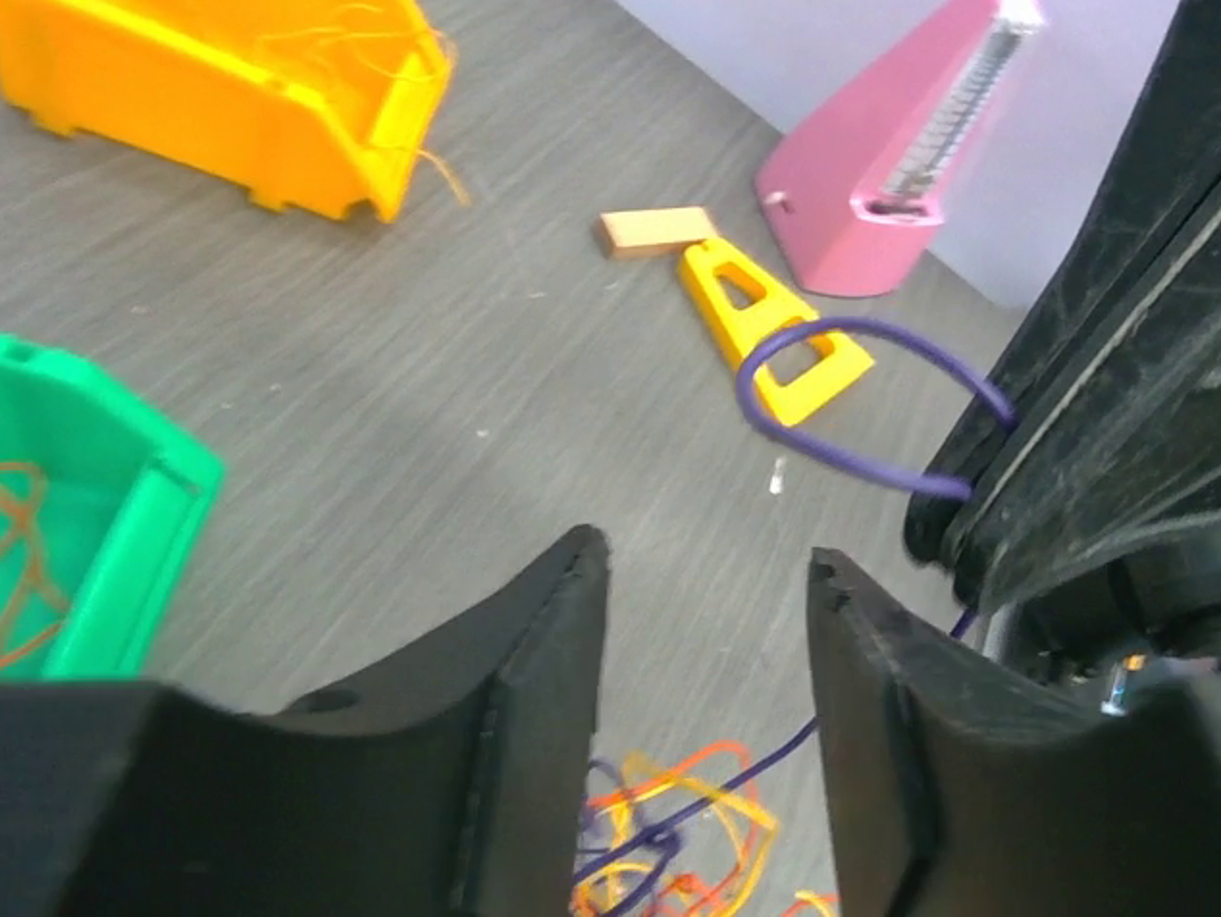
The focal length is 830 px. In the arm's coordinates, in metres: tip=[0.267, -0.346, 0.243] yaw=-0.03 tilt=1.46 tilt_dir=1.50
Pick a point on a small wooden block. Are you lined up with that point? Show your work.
Small wooden block: at (644, 234)
Where the gripper would land if lowered vertically: (464, 797)
Offset right in the image ≈ 0.049 m
Offset up in the image ≈ 0.320 m
Image right, in the arm's axes = (cos(yaw), sin(yaw)) = (cos(-0.03), sin(-0.03)) = (1.000, -0.030)
Image up, in the arm's axes = (-sin(yaw), cos(yaw)) = (0.030, 1.000)
Move = offset right × image right + offset up × image up = 0.049 × (1.000, -0.030) + 0.320 × (0.030, 1.000) = (0.059, 0.319) m
Target = tip + move = (0.267, -0.346) + (0.059, 0.319) = (0.326, -0.027) m
Length of the move = √(0.059² + 0.319²) = 0.324 m
Lined up (within 0.02 m)? 0.324 ≥ 0.02, so no
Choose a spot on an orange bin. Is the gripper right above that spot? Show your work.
Orange bin: at (280, 87)
Where the gripper would land if lowered vertically: (464, 797)
Offset right in the image ≈ -0.137 m
Offset up in the image ≈ 0.256 m
Image right, in the arm's axes = (cos(yaw), sin(yaw)) = (cos(-0.03), sin(-0.03)) = (1.000, -0.030)
Image up, in the arm's axes = (-sin(yaw), cos(yaw)) = (0.030, 1.000)
Move = offset right × image right + offset up × image up = -0.137 × (1.000, -0.030) + 0.256 × (0.030, 1.000) = (-0.129, 0.260) m
Target = tip + move = (0.267, -0.346) + (-0.129, 0.260) = (0.138, -0.086) m
Length of the move = √((-0.129)² + 0.260²) = 0.290 m
Lined up (within 0.02 m)? 0.290 ≥ 0.02, so no
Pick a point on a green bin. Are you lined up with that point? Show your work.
Green bin: at (8, 401)
Where the gripper would land if lowered vertically: (464, 797)
Offset right in the image ≈ -0.173 m
Offset up in the image ≈ 0.094 m
Image right, in the arm's axes = (cos(yaw), sin(yaw)) = (cos(-0.03), sin(-0.03)) = (1.000, -0.030)
Image up, in the arm's axes = (-sin(yaw), cos(yaw)) = (0.030, 1.000)
Move = offset right × image right + offset up × image up = -0.173 × (1.000, -0.030) + 0.094 × (0.030, 1.000) = (-0.170, 0.099) m
Target = tip + move = (0.267, -0.346) + (-0.170, 0.099) = (0.097, -0.247) m
Length of the move = √((-0.170)² + 0.099²) = 0.197 m
Lined up (within 0.02 m)? 0.197 ≥ 0.02, so no
